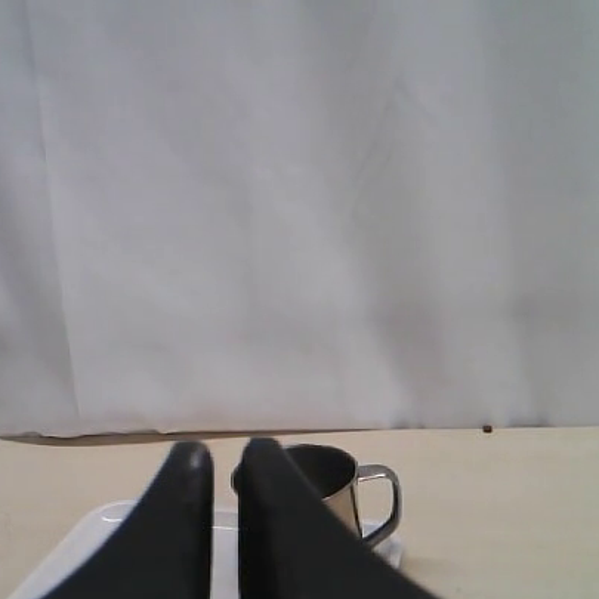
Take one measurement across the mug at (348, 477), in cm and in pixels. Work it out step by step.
True size ~ 7.7 cm
Edge pixels: (314, 443), (396, 526)
Size in pixels = sqrt((396 - 314)**2 + (526 - 443)**2) = 117 px
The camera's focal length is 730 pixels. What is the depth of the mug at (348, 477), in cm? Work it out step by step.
Distance from the camera = focal length * true size / size in pixels = 730 * 7.7 / 117 = 48.0 cm
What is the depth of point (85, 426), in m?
0.777
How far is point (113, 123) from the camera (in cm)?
66.5
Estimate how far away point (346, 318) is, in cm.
66.6
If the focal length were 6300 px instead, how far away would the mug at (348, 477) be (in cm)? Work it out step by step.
Distance from the camera = focal length * true size / size in pixels = 6300 * 7.7 / 117 = 414.6 cm
